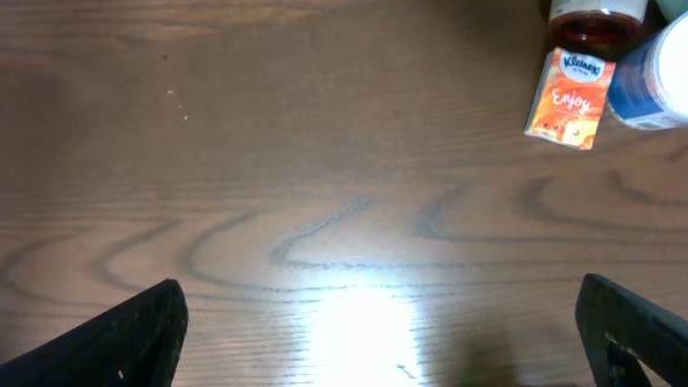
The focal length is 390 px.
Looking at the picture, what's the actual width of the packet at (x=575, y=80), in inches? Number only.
2.1

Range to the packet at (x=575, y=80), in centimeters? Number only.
31.0

